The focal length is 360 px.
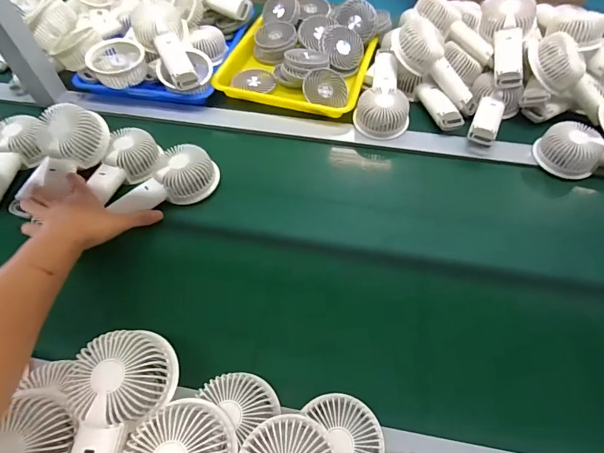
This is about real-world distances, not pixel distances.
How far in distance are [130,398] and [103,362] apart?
3.9cm

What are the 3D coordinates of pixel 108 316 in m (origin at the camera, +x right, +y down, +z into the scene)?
(-0.222, 0.104, 0.422)

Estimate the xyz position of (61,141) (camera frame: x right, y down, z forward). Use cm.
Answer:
(-32.6, -11.4, 51.5)

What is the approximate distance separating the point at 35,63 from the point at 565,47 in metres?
0.82

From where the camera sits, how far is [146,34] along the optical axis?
0.63 m

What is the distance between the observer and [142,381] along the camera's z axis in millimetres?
319

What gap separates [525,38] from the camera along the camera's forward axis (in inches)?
23.90

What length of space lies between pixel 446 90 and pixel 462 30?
105 millimetres

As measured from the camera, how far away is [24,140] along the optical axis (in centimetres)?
57.3

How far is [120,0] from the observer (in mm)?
725

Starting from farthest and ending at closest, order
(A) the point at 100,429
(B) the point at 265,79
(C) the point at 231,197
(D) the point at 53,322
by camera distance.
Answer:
(B) the point at 265,79 → (C) the point at 231,197 → (D) the point at 53,322 → (A) the point at 100,429

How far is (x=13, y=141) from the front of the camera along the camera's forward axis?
56.5cm

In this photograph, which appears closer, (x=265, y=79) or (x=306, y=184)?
(x=306, y=184)

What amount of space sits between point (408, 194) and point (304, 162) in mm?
173

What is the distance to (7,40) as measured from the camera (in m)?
0.57

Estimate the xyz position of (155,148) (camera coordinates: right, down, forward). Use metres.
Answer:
(-0.223, -0.117, 0.573)

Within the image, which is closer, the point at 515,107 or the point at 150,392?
the point at 150,392

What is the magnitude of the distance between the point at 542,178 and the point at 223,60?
55.7cm

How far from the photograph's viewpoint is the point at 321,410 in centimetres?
33.0

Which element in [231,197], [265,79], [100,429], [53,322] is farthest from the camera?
[265,79]

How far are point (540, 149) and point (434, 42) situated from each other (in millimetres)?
234

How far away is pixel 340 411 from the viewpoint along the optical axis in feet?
1.07
